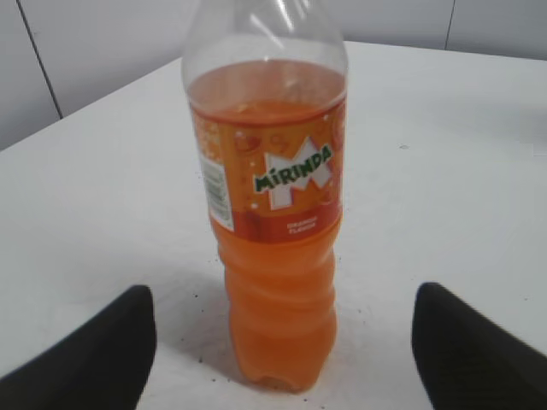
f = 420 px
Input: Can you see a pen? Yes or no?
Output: No
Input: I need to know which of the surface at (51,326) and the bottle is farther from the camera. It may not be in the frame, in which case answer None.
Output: The surface at (51,326)
